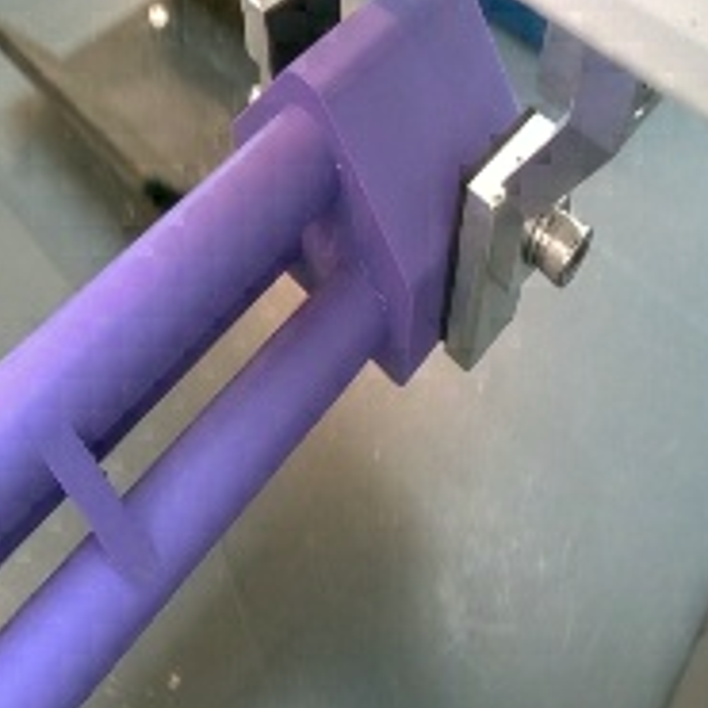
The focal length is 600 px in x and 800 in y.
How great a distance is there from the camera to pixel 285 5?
0.13m

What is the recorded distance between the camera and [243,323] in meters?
0.23

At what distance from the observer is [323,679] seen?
17.3 cm

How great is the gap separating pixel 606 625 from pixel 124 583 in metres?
0.14

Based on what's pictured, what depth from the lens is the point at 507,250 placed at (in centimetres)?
10.9

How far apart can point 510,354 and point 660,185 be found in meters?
0.11

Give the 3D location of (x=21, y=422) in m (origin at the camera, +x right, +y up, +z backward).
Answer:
(-0.048, -0.008, -0.086)

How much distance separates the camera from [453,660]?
6.90 inches

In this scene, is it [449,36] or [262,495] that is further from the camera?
[262,495]

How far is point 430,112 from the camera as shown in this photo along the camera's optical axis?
4.59 inches

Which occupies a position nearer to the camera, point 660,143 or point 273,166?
point 273,166

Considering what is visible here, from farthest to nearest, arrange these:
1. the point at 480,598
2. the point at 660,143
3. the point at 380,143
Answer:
the point at 660,143
the point at 480,598
the point at 380,143

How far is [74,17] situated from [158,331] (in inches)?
11.42

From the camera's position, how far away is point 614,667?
0.17m

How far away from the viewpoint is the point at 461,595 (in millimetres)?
184

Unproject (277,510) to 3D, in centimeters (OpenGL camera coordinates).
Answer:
(-2.5, -3.9, -19.6)

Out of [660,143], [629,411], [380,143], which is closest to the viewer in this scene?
[380,143]

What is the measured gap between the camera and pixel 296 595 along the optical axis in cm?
18.3

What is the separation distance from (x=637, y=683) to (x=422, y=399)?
9.3cm

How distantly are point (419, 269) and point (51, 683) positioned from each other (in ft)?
0.27

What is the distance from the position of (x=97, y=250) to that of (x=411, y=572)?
6.34 inches

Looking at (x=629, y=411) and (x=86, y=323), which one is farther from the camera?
(x=629, y=411)

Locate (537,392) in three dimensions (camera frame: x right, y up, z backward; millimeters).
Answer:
(67, -10, -217)
